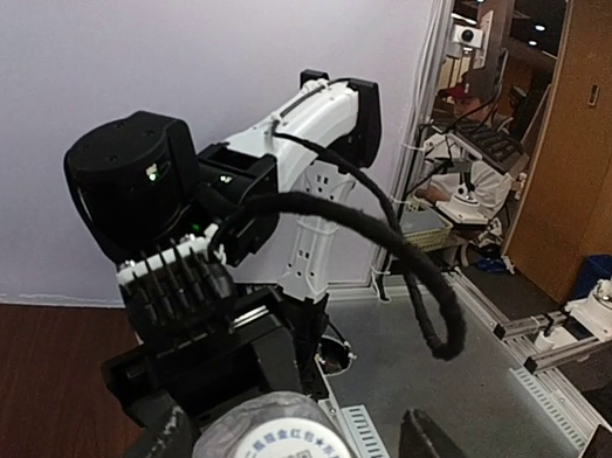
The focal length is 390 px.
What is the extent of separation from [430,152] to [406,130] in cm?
7.1

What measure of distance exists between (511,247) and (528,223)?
24.3 centimetres

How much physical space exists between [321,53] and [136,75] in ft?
1.02

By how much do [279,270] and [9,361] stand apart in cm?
55.7

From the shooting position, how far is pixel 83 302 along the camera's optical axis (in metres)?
0.66

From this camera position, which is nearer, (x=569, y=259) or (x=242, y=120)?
(x=242, y=120)

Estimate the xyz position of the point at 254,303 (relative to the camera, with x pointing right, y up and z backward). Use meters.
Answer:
(-0.025, -0.036, -0.188)

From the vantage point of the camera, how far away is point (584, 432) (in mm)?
521

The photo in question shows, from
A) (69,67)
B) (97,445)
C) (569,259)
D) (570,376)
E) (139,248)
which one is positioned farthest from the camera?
(569,259)

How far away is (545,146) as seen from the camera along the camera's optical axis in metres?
2.49

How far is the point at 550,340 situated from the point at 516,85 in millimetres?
3360

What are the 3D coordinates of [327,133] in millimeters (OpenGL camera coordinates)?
(22, 97, -394)

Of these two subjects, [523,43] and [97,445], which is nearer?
[97,445]

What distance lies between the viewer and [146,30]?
533 millimetres

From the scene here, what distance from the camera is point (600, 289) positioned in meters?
0.79

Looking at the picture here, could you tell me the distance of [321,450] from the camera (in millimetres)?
74

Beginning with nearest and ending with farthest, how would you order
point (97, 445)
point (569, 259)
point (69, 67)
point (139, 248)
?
1. point (139, 248)
2. point (97, 445)
3. point (69, 67)
4. point (569, 259)

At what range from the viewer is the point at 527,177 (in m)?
2.70

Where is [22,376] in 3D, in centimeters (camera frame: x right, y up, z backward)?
(-43.3, -23.0, -46.8)

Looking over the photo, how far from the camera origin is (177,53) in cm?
56.3

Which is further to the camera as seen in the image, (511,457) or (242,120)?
(242,120)

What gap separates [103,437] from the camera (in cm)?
42.5

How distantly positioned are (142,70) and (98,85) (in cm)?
7.7
